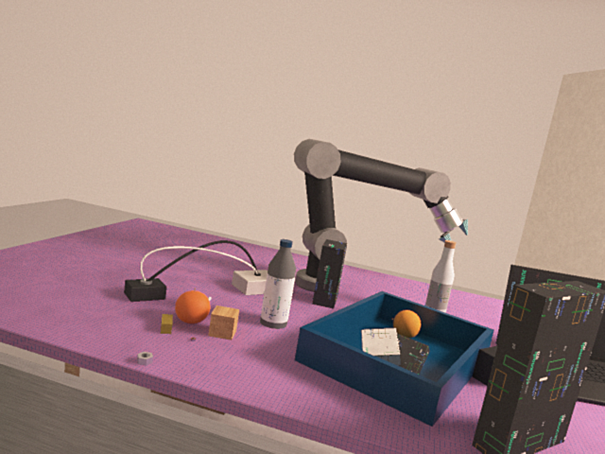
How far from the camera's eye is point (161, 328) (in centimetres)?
101.9

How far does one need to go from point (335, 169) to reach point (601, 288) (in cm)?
75.6

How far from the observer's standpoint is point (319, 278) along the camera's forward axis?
52.11 inches

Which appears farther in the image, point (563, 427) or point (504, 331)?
point (563, 427)

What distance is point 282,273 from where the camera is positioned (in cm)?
111.2

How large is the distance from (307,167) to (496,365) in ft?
2.467

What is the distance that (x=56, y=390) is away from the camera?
52.9 cm

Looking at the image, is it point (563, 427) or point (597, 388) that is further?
point (597, 388)

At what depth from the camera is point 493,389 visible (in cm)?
77.5

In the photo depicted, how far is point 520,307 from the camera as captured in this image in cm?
74.0

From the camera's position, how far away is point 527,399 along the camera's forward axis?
75.2 cm

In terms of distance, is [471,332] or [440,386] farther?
[471,332]

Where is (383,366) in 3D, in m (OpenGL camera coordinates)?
(0.149, -0.257, -0.887)

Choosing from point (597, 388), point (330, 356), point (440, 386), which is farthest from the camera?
point (597, 388)

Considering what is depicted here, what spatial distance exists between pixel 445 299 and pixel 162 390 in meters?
0.817

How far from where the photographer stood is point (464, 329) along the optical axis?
3.886 feet

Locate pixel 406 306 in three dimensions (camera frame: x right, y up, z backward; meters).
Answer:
(0.273, -0.210, -1.266)

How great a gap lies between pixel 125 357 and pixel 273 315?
351mm

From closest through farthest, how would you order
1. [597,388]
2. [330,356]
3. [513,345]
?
1. [513,345]
2. [330,356]
3. [597,388]

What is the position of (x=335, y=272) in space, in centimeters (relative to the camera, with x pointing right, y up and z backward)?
(8.9, -12.5, -131.3)

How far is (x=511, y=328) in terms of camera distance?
75.1 cm

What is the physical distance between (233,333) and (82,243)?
76.8 cm

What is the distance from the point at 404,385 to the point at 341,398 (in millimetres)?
117
